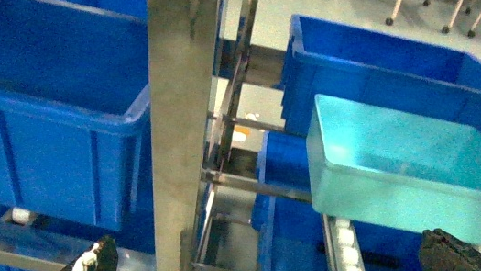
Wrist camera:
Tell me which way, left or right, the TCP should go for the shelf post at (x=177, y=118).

Left.

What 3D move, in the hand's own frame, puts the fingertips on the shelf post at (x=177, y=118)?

Left: 1.9 inches, down: 1.1 inches, forward: 5.8 inches.

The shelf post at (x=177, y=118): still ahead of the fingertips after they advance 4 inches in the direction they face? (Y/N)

Y.

